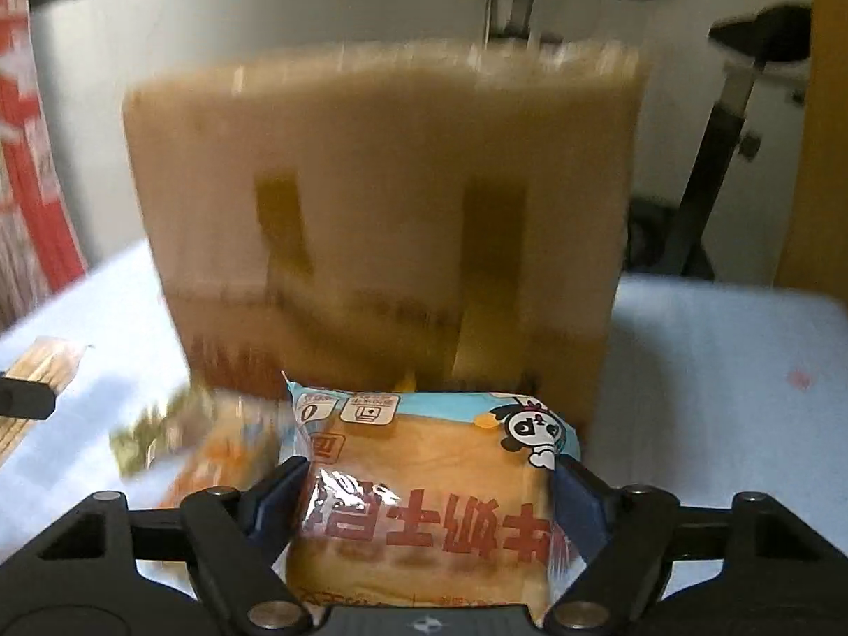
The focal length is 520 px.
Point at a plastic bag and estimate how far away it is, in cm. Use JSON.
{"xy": [425, 495], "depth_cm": 12.2}
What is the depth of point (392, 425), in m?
0.14
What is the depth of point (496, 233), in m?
0.23
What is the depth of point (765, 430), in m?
0.31
